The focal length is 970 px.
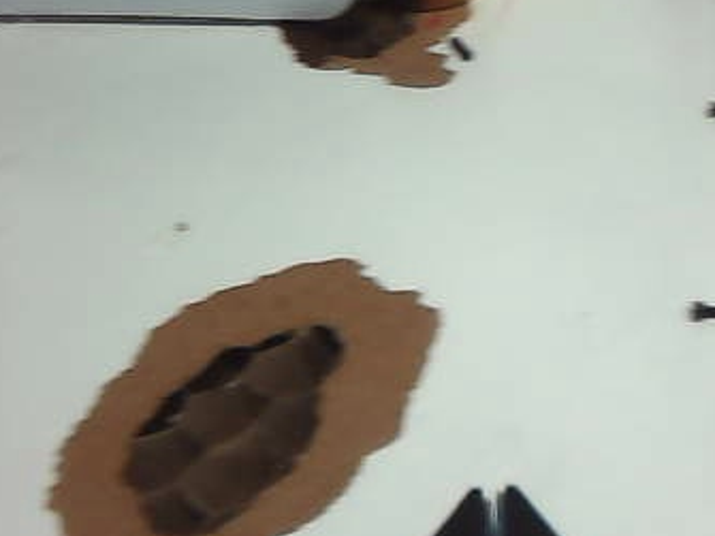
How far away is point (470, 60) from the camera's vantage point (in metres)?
0.39

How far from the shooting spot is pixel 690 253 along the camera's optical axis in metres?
0.29

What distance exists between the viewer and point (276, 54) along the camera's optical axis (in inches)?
16.53

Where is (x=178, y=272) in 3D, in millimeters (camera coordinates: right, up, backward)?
(-57, -1, -321)

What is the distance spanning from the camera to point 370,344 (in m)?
0.28

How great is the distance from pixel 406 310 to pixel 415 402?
0.04m

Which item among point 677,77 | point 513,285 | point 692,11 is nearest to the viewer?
point 513,285

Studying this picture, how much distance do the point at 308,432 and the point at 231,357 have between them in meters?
0.04

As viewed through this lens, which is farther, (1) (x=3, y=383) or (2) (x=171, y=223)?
(2) (x=171, y=223)

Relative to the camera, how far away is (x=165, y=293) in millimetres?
314

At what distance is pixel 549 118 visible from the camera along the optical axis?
1.160ft

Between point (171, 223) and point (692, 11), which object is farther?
point (692, 11)

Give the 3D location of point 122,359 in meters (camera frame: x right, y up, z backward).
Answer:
(-0.068, -0.027, -0.295)

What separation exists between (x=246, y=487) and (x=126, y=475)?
3.3 cm

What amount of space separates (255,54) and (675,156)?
0.19 m

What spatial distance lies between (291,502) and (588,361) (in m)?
0.09

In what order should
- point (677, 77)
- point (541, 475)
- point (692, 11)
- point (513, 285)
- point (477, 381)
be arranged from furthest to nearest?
1. point (692, 11)
2. point (677, 77)
3. point (513, 285)
4. point (477, 381)
5. point (541, 475)

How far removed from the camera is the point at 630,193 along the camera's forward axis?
31.4 centimetres

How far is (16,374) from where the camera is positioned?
298 mm

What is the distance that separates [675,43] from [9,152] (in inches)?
10.41

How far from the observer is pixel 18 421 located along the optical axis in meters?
0.28

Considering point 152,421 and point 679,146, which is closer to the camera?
point 152,421

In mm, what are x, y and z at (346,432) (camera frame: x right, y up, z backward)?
(-3, -44, -260)
